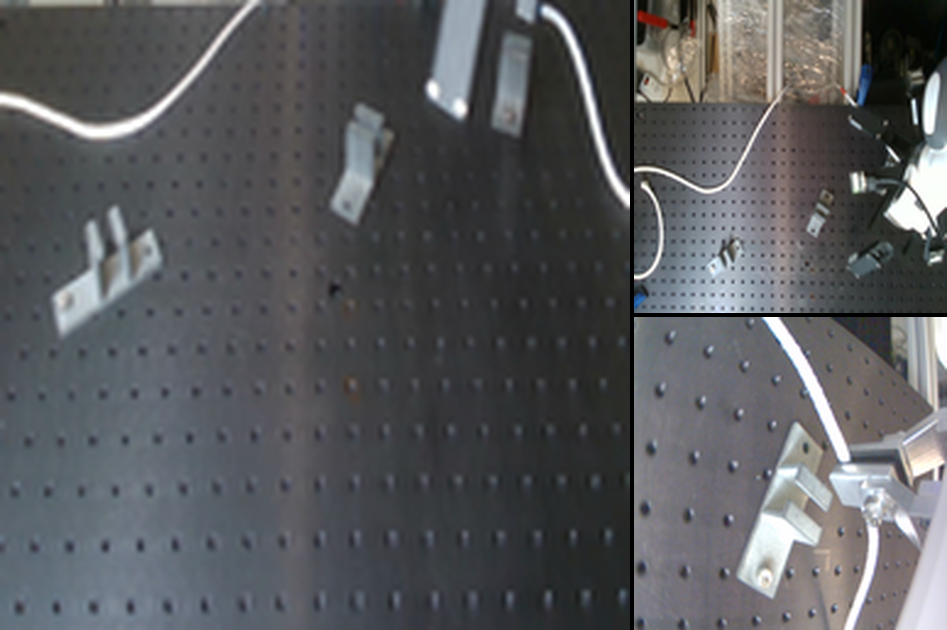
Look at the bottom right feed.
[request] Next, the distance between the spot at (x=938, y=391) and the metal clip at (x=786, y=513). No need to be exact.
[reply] around 39cm
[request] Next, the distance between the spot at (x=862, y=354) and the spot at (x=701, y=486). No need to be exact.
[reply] around 18cm
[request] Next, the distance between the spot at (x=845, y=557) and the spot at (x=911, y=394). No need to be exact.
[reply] around 18cm
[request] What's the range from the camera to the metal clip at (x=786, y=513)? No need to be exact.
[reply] around 14cm
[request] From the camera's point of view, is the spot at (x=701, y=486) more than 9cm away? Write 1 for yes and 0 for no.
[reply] 1
